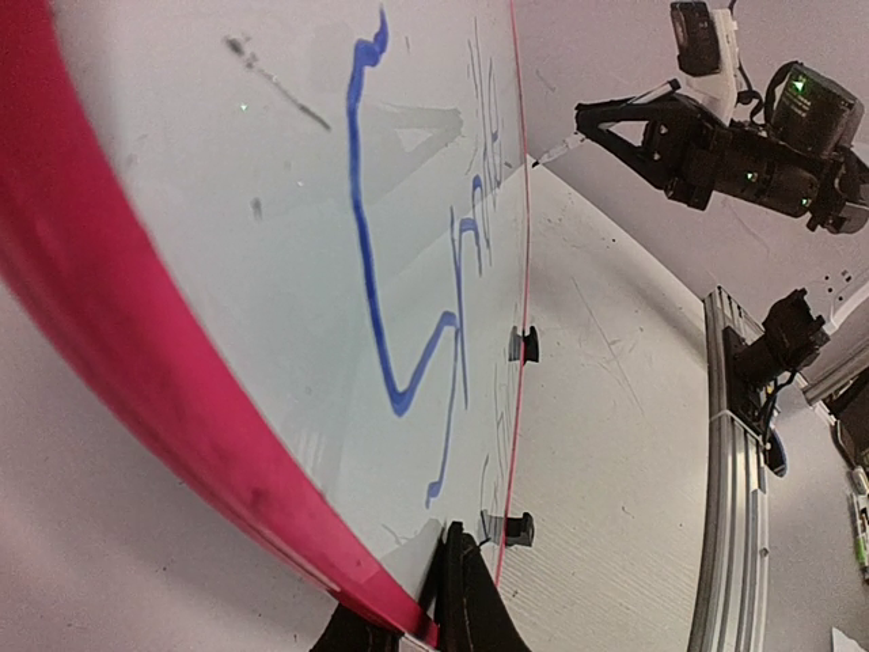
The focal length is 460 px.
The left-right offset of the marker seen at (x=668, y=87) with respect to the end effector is 17.8 centimetres to the right.
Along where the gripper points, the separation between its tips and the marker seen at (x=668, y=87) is 26.0 centimetres.
